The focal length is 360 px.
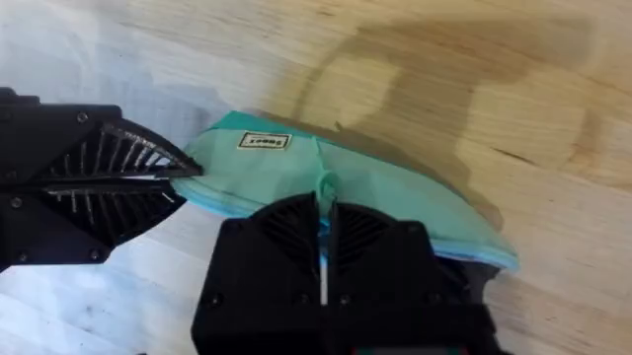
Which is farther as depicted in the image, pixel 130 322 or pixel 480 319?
pixel 130 322

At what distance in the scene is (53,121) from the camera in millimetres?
177

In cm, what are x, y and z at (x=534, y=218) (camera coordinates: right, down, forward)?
(16.3, 3.5, 27.5)

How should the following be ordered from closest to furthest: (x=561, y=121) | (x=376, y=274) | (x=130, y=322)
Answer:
(x=376, y=274)
(x=561, y=121)
(x=130, y=322)

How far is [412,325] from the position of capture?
0.100 meters

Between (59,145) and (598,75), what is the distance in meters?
0.331

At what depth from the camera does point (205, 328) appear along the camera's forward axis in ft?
0.332

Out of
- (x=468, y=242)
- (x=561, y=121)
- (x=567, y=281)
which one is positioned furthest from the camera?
(x=567, y=281)

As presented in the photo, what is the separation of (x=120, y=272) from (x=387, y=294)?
33.8 cm

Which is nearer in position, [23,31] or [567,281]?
[567,281]

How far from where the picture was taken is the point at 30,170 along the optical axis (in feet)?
0.585

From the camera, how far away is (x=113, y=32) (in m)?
0.303

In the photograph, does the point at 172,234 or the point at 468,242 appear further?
the point at 172,234

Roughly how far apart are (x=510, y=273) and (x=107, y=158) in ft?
0.971

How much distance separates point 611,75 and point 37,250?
14.42 inches

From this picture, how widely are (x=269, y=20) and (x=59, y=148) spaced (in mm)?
169

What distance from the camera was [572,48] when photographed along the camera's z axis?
0.805 ft

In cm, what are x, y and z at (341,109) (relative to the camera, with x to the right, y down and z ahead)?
(1.6, -4.9, 28.3)

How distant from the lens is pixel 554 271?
282mm

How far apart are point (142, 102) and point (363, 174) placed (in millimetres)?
211

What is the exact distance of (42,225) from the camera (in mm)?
186

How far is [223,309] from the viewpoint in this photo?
0.106m

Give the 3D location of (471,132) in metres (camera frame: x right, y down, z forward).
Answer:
(0.113, -0.030, 0.269)
